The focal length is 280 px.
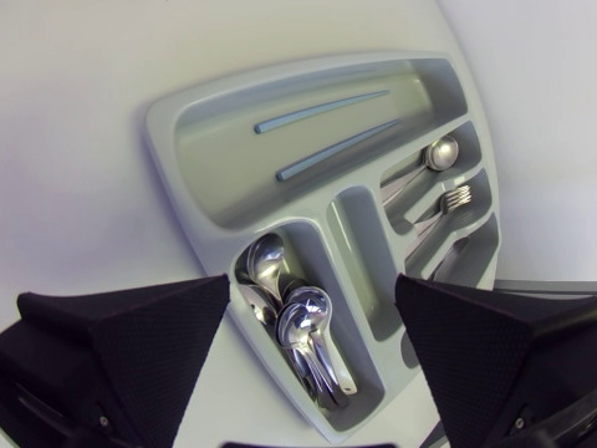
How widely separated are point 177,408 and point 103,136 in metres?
0.152

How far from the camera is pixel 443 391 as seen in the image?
63mm

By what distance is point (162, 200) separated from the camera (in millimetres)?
159

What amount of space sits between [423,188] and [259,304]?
0.711 feet

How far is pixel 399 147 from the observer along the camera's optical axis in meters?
0.210

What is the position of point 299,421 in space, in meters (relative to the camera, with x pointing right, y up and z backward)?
(-0.002, -0.174, -0.206)

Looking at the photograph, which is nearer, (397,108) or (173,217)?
(173,217)

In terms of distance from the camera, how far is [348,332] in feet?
0.647

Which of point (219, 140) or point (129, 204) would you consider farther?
point (219, 140)

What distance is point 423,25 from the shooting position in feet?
1.194

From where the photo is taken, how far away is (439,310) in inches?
2.70

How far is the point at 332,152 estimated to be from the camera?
0.228 meters

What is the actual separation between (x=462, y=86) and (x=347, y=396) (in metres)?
0.374

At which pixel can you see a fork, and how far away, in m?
(458,197), 0.325 m

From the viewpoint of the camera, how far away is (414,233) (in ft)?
0.723

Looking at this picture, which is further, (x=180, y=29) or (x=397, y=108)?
(x=397, y=108)

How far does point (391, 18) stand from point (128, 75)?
0.353 metres

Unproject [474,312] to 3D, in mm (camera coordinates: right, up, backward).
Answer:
(40, -21, -53)
